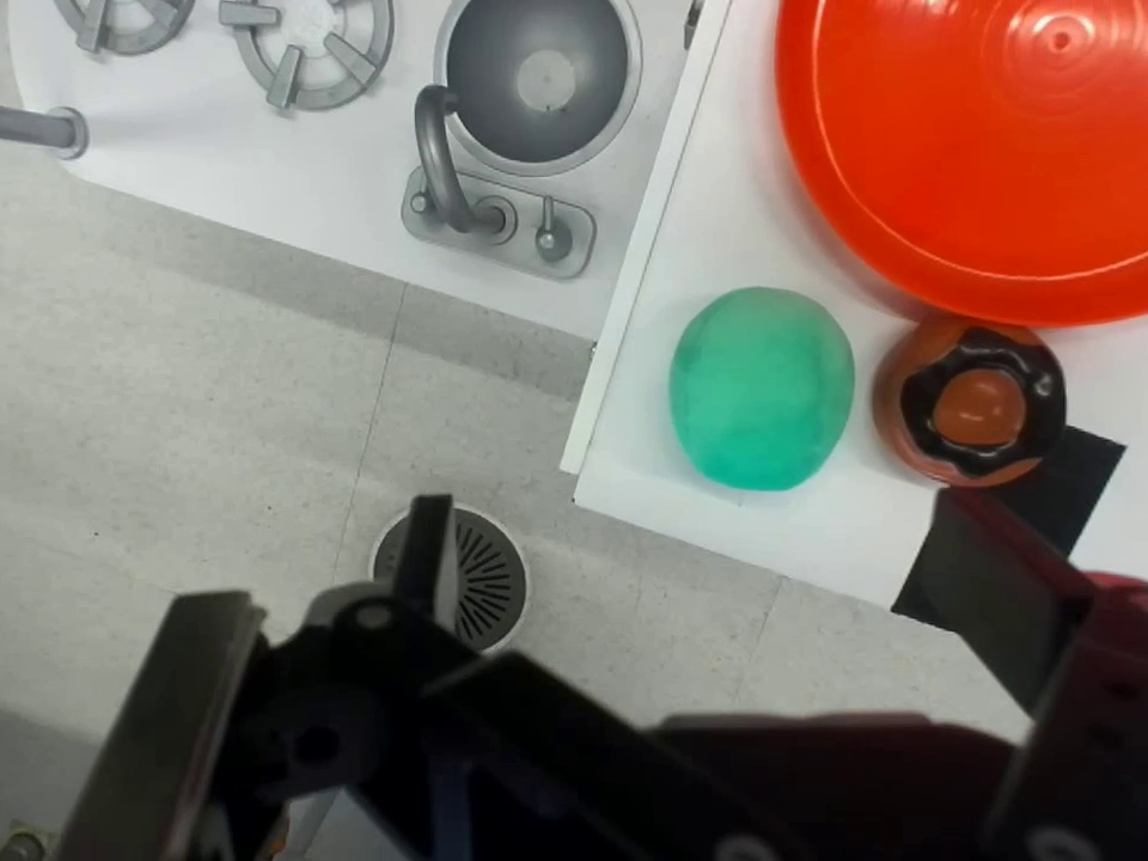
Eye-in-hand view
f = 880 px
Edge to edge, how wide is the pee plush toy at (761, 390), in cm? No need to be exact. roughly 6 cm
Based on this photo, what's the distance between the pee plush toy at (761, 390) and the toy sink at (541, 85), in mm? roughly 516 mm
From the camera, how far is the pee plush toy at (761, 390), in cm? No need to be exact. roughly 28 cm
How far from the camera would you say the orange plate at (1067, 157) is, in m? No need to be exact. roughly 0.29 m
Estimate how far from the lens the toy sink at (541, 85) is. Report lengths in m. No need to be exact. roughly 0.71 m
